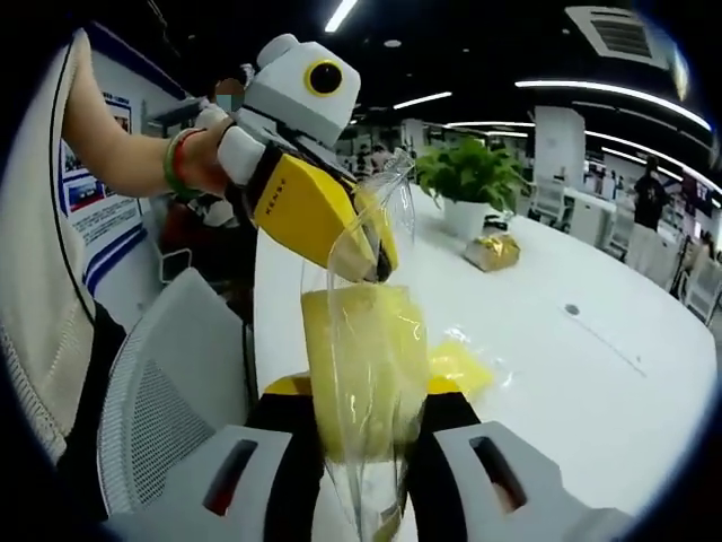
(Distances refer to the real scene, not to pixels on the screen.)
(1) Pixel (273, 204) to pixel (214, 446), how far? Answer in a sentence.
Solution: As the crow flies, pixel (273, 204) to pixel (214, 446) is 83 mm.
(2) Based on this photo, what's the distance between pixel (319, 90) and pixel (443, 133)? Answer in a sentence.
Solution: Measured point to point, pixel (319, 90) and pixel (443, 133) are 5886 mm apart.
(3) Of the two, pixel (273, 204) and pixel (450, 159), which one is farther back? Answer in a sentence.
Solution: Of pixel (273, 204) and pixel (450, 159), the one with the larger depth is pixel (450, 159).
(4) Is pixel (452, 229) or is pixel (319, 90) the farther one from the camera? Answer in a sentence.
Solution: Checking pixel (452, 229) against pixel (319, 90), the farther from the camera turns out to be pixel (452, 229).
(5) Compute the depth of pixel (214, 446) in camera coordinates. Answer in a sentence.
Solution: The range from the camera to pixel (214, 446) is 45 mm.
